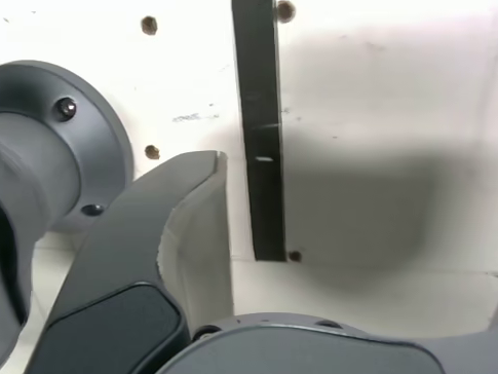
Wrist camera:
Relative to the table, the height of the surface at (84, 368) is sixteen centimetres.
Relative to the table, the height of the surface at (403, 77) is zero centimetres.
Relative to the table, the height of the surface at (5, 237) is eight centimetres.
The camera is nineteen centimetres above the table.
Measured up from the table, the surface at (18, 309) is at eight centimetres.
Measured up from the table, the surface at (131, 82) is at zero centimetres.
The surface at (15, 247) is eight centimetres above the table.
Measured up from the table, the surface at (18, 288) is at eight centimetres.
